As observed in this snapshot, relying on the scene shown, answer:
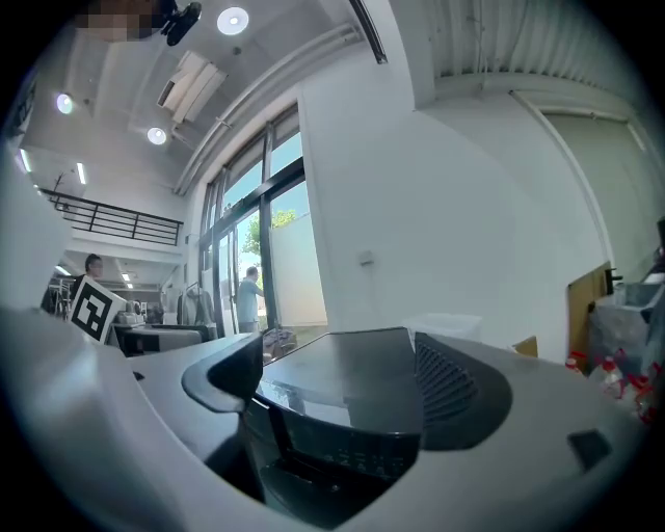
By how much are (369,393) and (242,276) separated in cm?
275.3

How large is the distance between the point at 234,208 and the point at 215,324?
7.954 feet

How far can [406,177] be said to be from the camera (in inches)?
40.24

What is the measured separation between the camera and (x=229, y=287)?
2569 millimetres

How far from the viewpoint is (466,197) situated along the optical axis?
827mm

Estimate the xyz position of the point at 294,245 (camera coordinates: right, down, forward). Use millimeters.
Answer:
(-504, -197, 1946)

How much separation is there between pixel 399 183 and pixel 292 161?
6.458 feet

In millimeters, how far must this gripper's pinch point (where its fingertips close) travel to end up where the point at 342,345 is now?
516

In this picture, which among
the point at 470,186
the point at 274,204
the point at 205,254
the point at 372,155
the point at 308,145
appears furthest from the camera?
the point at 205,254

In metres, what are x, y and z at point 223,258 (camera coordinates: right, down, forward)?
(-2.329, -0.064, 2.920)

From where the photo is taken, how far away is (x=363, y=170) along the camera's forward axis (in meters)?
1.19

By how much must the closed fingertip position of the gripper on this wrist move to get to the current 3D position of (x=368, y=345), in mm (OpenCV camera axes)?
(122, 233, 384)

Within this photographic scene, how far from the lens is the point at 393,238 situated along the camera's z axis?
3.395 ft

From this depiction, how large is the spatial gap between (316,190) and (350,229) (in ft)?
1.78

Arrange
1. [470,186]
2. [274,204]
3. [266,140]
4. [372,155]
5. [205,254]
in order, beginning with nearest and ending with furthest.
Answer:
[470,186] < [372,155] < [274,204] < [266,140] < [205,254]

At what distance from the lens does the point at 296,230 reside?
1.97m

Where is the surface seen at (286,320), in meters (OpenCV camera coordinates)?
(-0.609, 0.750, 1.871)

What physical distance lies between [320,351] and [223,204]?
4462 millimetres

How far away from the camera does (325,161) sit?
4.535 feet

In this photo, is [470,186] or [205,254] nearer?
[470,186]

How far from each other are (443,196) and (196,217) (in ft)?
19.66

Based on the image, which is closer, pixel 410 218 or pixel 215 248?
pixel 410 218

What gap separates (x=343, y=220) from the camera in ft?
4.01

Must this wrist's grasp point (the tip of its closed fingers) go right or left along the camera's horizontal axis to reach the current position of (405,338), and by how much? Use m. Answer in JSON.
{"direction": "right", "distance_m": 0.246}

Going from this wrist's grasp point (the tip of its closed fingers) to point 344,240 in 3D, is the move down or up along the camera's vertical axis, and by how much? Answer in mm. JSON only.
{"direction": "up", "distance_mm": 213}

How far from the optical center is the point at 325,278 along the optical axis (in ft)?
4.05

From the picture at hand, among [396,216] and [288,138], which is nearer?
[396,216]
